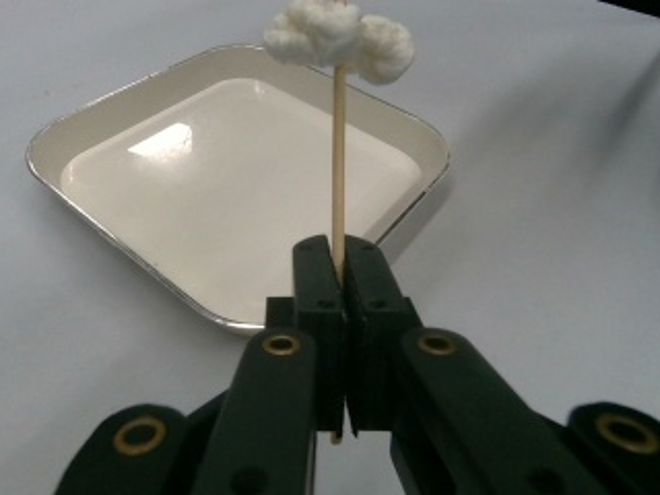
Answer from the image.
<question>What is the depth value of the point at (x=267, y=83)?</question>
<answer>In camera coordinates, the point at (x=267, y=83) has a depth of 26.2 cm.</answer>
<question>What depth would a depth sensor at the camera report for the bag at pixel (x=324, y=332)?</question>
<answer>I don't see any bag in this image.</answer>
<question>Where in the image can you see the white tray?</question>
<answer>(x=108, y=102)</answer>
